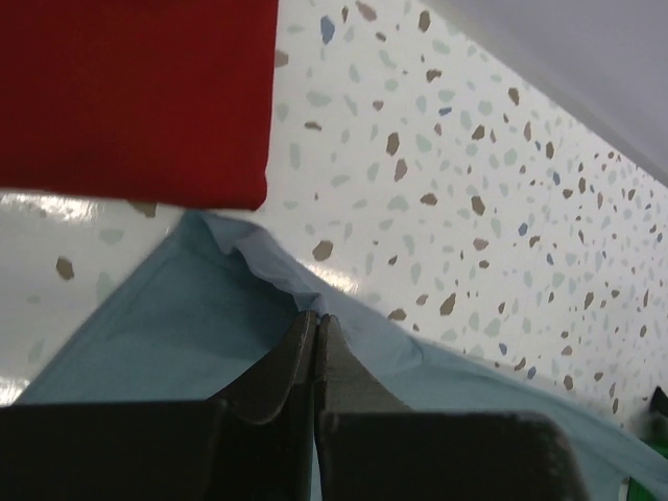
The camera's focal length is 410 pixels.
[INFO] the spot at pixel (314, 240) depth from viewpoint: 12.3 inches.
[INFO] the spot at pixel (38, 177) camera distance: 8.6 inches.
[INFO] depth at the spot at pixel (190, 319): 11.3 inches.
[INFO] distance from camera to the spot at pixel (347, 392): 3.1 inches.
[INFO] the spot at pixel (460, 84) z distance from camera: 15.1 inches.
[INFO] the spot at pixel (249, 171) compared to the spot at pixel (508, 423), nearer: The spot at pixel (508, 423).
